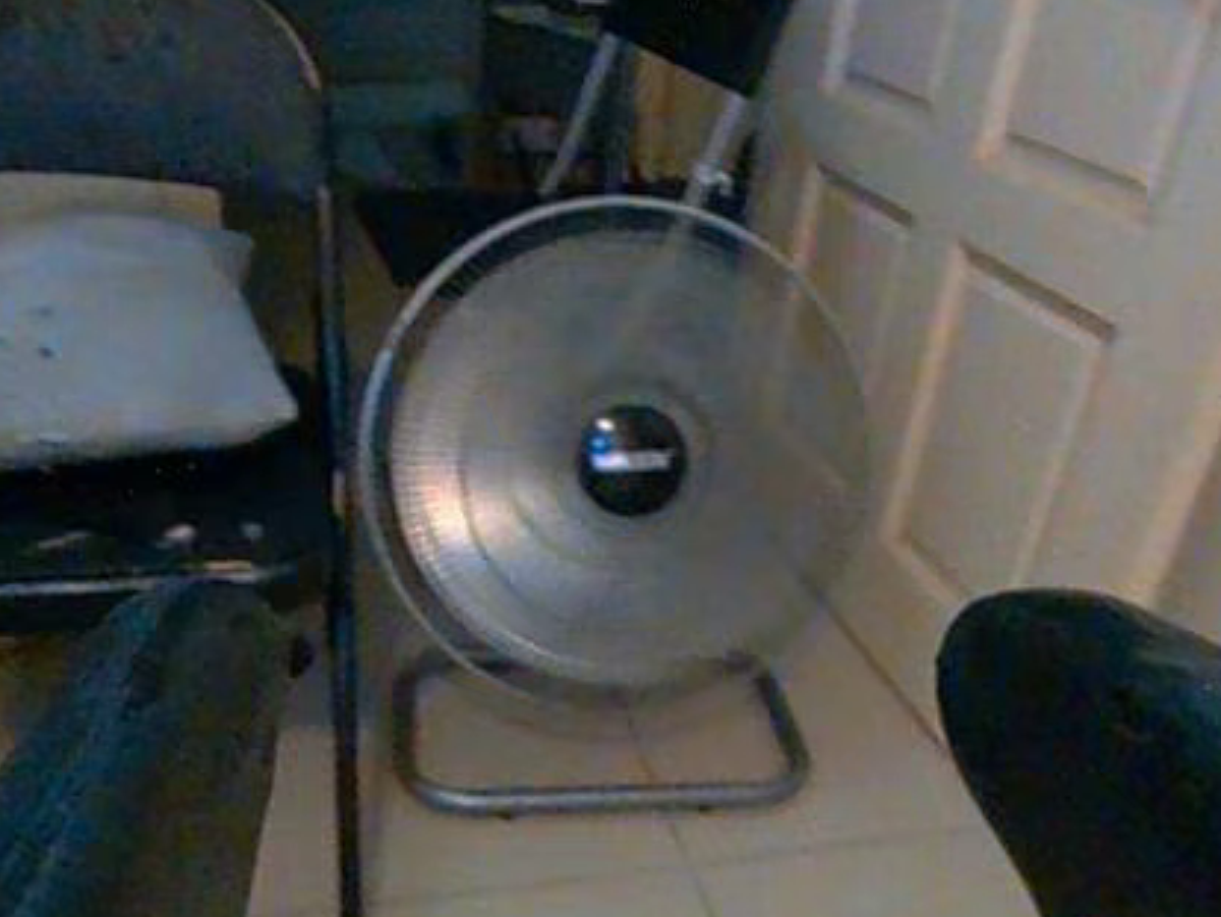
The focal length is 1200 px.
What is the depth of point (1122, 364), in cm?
91.0
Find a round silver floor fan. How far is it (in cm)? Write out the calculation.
Position in the image: (614, 446)
Endpoints: (607, 198), (620, 808)
Size in the image = sqrt((620 - 607)^2 + (808 - 198)^2) = 610 px
Real size ≈ 53.5 cm
Distance from the camera = focal length * real size / size in the image = 1200 * 53.5 / 610 = 105.2 cm
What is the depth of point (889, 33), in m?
1.142
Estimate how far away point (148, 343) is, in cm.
83.9
